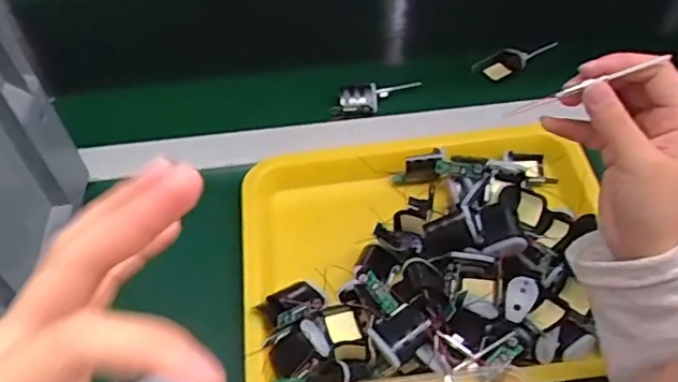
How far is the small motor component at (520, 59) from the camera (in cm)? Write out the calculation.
Opposite edges: (486, 78), (558, 41)
Actual span ≈ 9.3 cm
Span in the image = √((558 - 486)² + (78 - 41)²) = 81 px
Focal length ≈ 630 px
Depth = focal length × actual span / span in the image = 630 × 9.3 / 81 = 72.3 cm
